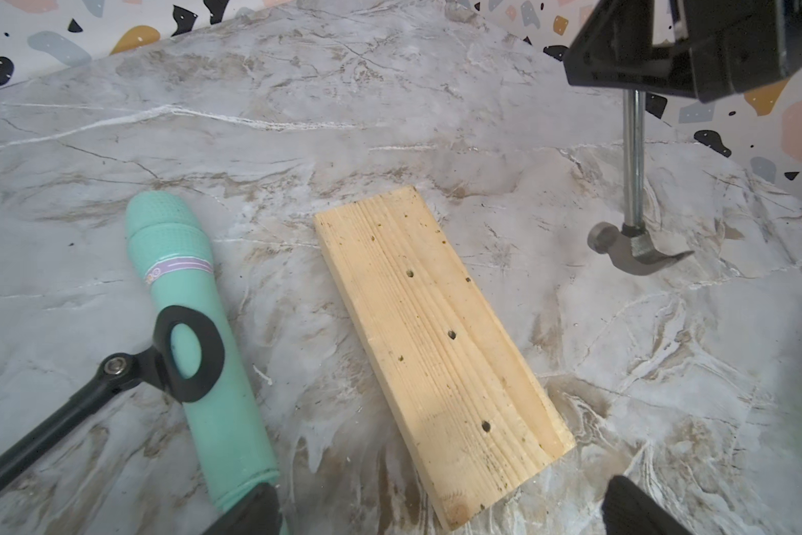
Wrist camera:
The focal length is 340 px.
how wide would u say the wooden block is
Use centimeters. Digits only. 7.9
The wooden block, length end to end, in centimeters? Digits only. 19.6
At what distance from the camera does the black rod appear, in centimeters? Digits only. 16.4
